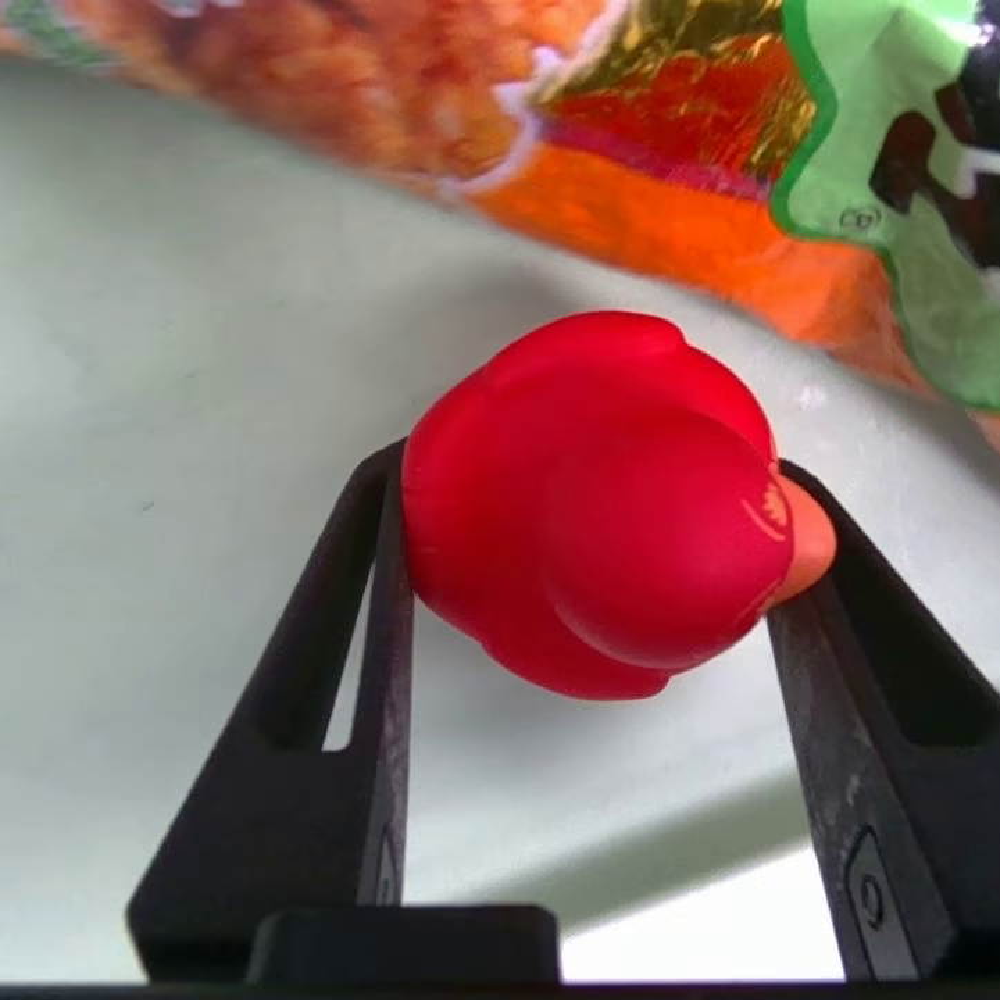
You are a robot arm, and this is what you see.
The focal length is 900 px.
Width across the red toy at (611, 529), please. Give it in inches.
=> 2.0 inches
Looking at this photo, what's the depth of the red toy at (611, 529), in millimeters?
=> 100 millimeters
